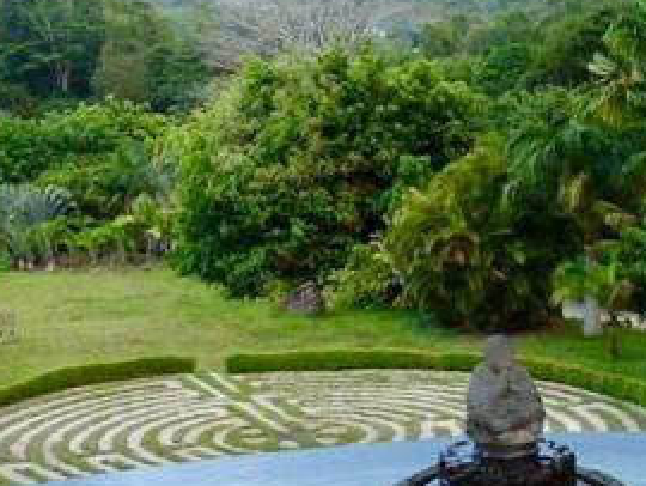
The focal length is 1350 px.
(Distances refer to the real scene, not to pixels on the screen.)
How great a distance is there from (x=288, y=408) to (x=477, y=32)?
4139 centimetres

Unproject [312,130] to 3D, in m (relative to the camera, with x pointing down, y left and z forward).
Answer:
(-1.85, 0.18, 22.26)

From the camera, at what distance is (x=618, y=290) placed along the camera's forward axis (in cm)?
1710

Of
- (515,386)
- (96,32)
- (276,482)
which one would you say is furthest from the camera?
(96,32)

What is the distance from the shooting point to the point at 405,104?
22.6 meters

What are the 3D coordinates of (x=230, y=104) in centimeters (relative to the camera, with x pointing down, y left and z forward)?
(-245, 163, 2379)

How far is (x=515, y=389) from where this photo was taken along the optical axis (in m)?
3.96

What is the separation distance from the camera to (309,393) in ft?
53.4

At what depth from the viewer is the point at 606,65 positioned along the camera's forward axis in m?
17.7

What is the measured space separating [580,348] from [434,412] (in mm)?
3286

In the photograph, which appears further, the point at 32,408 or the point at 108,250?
the point at 108,250

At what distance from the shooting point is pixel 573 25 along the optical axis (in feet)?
118

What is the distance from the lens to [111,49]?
52533 mm

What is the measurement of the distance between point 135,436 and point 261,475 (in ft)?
21.5

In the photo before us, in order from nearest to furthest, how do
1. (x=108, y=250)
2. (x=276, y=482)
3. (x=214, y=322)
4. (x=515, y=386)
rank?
(x=515, y=386) < (x=276, y=482) < (x=214, y=322) < (x=108, y=250)

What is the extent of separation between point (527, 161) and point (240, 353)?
4550 mm

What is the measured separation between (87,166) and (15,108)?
780 inches

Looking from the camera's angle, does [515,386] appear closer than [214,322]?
Yes

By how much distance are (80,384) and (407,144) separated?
26.3 feet

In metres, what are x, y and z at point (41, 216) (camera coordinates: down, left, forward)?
(-0.58, 6.18, 29.26)

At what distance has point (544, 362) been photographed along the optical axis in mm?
16274

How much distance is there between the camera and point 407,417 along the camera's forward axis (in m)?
14.8

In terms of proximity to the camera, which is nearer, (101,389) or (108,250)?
(101,389)
